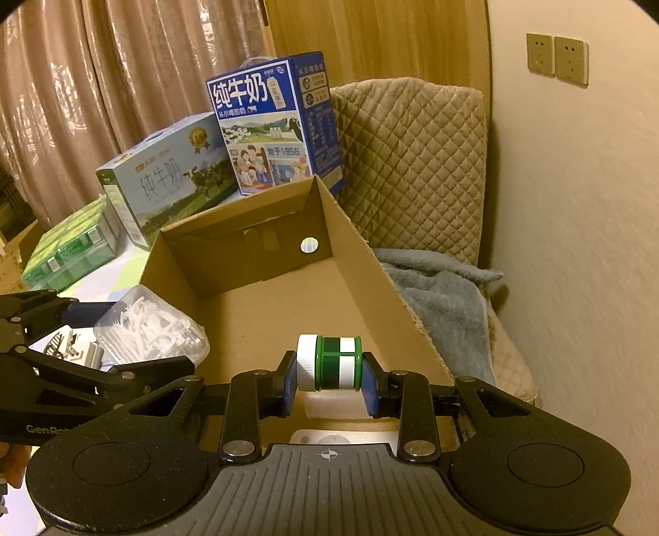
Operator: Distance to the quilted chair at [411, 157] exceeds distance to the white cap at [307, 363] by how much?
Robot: 491 mm
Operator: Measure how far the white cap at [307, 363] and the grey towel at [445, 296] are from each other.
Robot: 587 mm
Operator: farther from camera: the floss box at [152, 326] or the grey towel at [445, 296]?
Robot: The grey towel
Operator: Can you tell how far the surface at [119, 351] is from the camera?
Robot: 159 mm
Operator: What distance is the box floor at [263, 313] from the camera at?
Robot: 391 mm
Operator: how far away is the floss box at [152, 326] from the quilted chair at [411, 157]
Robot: 619 mm
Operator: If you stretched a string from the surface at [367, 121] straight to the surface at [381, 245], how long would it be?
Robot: 299 mm
